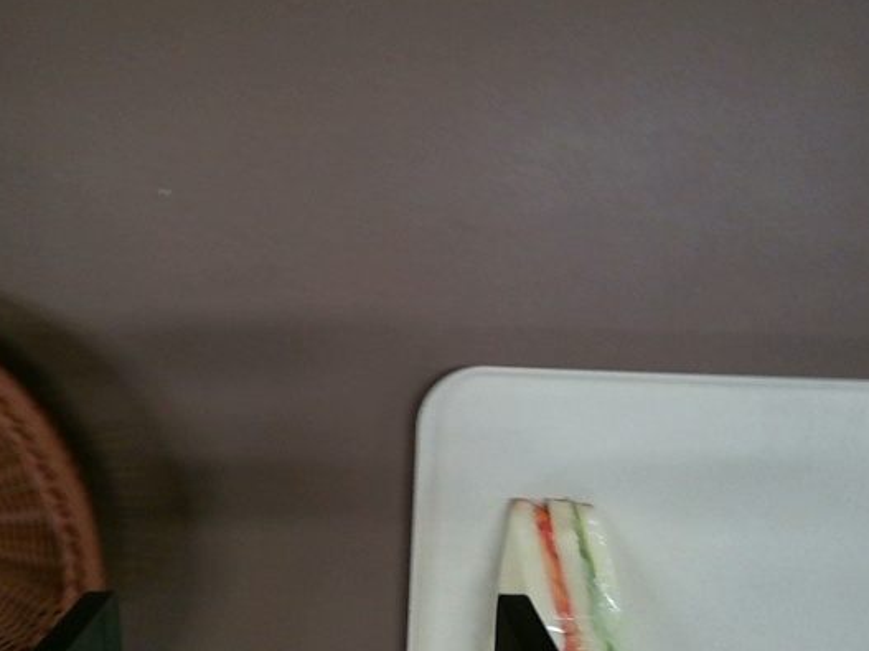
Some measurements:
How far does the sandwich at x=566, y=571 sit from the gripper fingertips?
approximately 22.3 centimeters
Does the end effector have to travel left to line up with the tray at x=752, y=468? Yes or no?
no
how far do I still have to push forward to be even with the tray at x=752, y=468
approximately 17.6 centimeters
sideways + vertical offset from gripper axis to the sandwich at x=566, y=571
right 12.4 centimeters / down 7.2 centimeters
